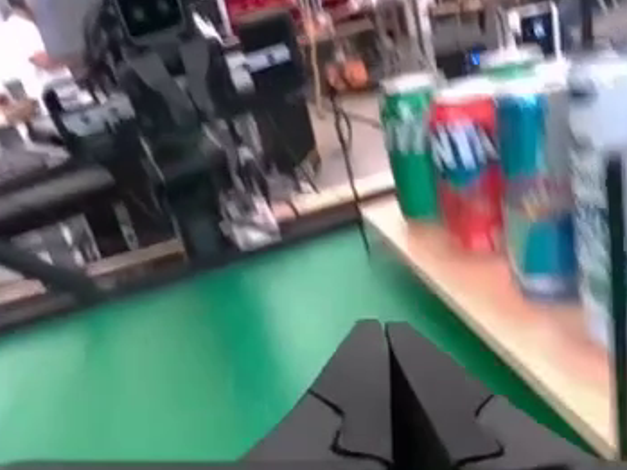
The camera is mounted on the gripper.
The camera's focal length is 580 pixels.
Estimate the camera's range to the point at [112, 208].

1.045 m

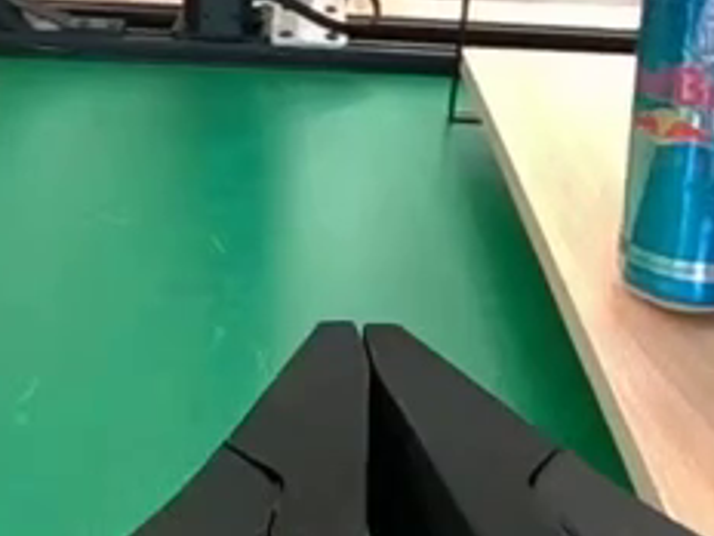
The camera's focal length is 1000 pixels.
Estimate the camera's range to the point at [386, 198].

0.518 m

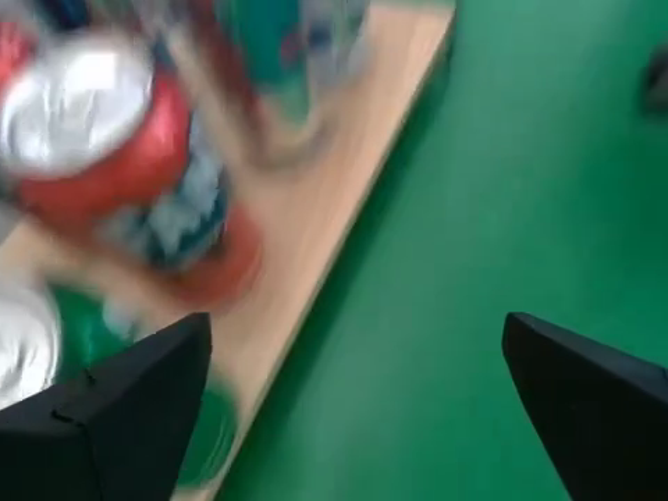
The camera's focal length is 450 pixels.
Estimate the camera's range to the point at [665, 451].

0.065 m

